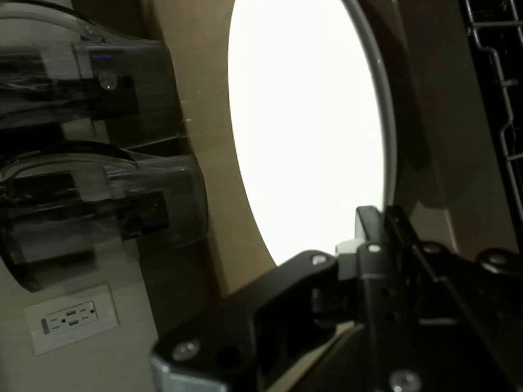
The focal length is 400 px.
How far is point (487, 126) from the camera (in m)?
0.196
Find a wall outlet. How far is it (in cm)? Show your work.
Location: (73, 316)
Edge pixels: (64, 296), (78, 340)
Size in pixels = √((78 - 64)² + (340 - 296)²) = 46 px
Actual size ≈ 7.6 cm
Distance from the camera = focal length · actual size / size in pixels = 400 · 7.6 / 46 = 66.1 cm
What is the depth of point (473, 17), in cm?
33.4
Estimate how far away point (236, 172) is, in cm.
44.3
